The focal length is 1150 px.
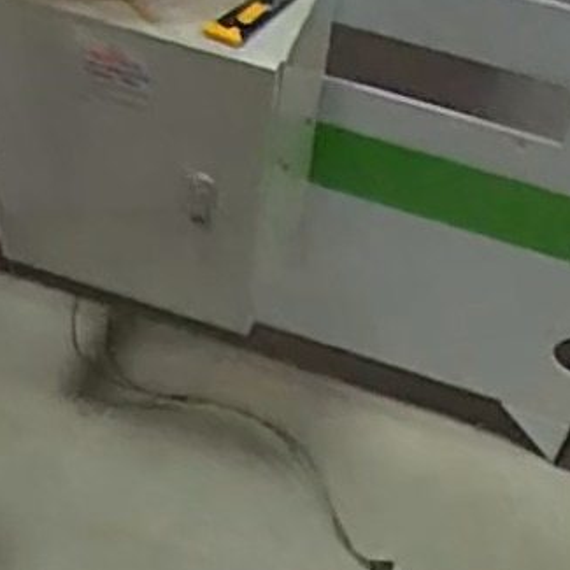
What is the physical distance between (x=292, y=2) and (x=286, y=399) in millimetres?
665

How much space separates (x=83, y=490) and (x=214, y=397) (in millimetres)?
218

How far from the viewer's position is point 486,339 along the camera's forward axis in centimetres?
145.5

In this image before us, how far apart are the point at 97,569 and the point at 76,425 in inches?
7.53

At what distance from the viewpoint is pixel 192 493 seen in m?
1.56

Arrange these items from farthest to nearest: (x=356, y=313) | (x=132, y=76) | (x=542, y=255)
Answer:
(x=356, y=313) → (x=542, y=255) → (x=132, y=76)

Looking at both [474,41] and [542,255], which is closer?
[474,41]

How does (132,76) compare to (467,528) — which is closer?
(132,76)

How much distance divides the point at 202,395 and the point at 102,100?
1.813 feet

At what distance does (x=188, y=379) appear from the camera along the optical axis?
1556mm

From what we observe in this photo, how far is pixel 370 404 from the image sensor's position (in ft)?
5.13

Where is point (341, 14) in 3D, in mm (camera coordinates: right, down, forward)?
(55, -267, 1120)

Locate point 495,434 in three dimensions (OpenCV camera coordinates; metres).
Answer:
(0.288, 0.203, 1.581)

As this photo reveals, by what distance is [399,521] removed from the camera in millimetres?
1526

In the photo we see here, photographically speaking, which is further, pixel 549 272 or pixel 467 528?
pixel 467 528

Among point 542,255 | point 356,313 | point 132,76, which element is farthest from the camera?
point 356,313

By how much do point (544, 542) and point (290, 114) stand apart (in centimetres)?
70.4

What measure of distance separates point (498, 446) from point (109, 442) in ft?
1.74

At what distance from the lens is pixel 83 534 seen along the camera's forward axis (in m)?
1.56

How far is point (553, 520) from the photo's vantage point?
5.008 feet

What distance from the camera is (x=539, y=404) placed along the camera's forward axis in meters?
1.50

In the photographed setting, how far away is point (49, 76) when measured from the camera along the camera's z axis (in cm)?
110.8

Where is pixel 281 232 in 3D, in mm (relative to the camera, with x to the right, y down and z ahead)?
(-4, -63, 1355)
